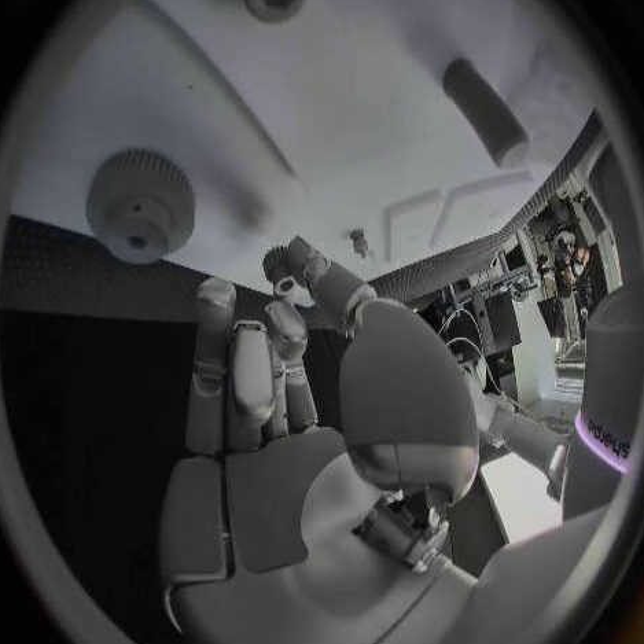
Does the gap between the lens and the surface at 371,142 exceed 0.14 m? (Y/N) N
What's the range from the camera to the surface at 302,225, in metres? about 0.14 m
Find the depth of the surface at 435,155. I need it in metres. about 0.09 m
From the camera's viewpoint, is the surface at 442,213 closer in than the surface at 363,124? (Y/N) N
What depth would a depth sensor at the camera report for the surface at 297,216, in metres? about 0.12 m
